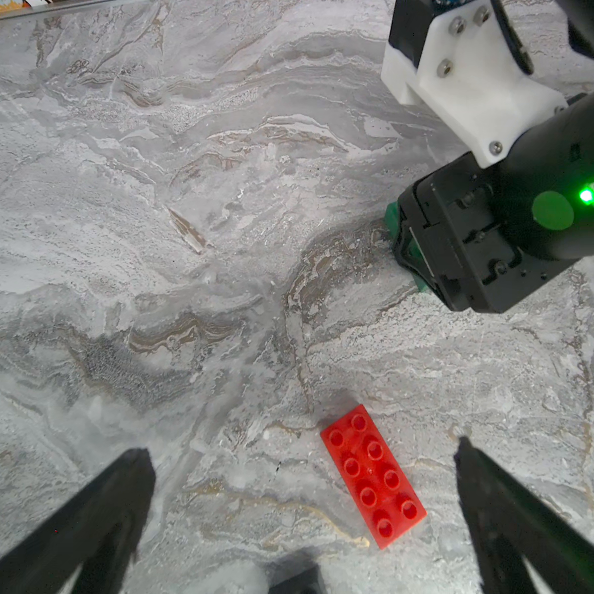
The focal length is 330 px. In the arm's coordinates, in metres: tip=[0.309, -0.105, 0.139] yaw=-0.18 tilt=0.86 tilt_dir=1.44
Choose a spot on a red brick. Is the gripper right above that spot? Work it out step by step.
Red brick: at (373, 476)
Where the gripper would land: (315, 445)
Offset right in the picture: about 0.033 m
Offset up in the picture: about -0.015 m
Picture right, in the arm's axes = (cos(yaw), sin(yaw)) = (cos(-0.18), sin(-0.18)) = (0.984, -0.179)
Picture up, in the arm's axes = (-sin(yaw), cos(yaw)) = (0.179, 0.984)
Move = offset right * picture right + offset up * picture up = 0.033 * (0.984, -0.179) + (-0.015) * (0.179, 0.984) = (0.030, -0.021) m
New position = tip + move = (0.309, -0.105) + (0.030, -0.021) = (0.339, -0.126) m
Length of the move = sqrt(0.030^2 + (-0.021)^2) = 0.037 m
Lined up (within 0.02 m)? 0.037 >= 0.02, so no
